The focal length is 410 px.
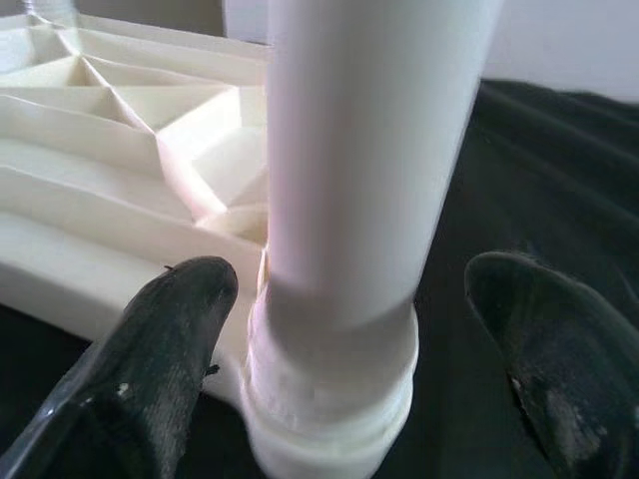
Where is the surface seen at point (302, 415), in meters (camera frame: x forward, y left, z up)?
(0.092, 0.004, -0.041)

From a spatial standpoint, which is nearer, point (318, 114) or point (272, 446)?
point (318, 114)

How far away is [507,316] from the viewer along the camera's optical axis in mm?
83

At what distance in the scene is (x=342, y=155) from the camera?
62 millimetres

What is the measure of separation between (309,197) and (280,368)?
0.045 metres

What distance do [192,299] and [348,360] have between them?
0.116 ft

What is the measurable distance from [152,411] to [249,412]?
0.045m

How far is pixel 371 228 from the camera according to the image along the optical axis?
2.72 inches

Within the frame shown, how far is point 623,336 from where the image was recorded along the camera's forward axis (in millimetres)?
63

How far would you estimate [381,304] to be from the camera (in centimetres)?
8.3

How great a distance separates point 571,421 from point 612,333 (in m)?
0.015

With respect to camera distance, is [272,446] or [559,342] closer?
[559,342]

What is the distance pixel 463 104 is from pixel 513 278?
0.132ft

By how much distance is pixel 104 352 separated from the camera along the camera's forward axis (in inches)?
2.39

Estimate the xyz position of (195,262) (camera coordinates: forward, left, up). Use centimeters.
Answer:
(8.6, 2.6, -0.6)

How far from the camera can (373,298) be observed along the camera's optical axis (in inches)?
3.18

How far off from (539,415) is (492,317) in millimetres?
22

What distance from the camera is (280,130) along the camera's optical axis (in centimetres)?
6.6

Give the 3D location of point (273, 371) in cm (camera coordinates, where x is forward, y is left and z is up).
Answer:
(9.4, 1.1, -3.2)

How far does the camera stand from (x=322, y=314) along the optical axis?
0.083m
